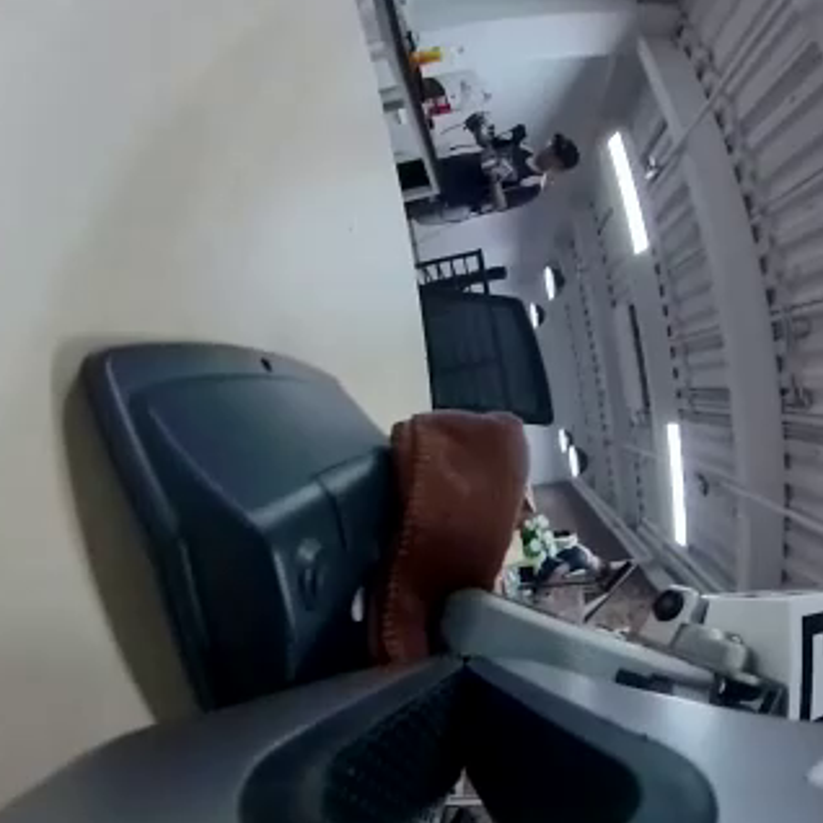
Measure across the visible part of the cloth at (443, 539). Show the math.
True size: about 4.1 cm
Edge pixels: (395, 532), (507, 549)
Size in pixels = sqrt((507 - 395)^2 + (549 - 532)^2) = 113 px
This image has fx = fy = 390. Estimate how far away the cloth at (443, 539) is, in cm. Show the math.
Depth = focal length * true size / size in pixels = 390 * 4.1 / 113 = 14.2 cm
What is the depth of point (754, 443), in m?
2.511
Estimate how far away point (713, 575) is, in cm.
334.9
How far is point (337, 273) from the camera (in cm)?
23.7
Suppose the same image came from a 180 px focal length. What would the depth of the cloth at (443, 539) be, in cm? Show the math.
Depth = focal length * true size / size in pixels = 180 * 4.1 / 113 = 6.5 cm
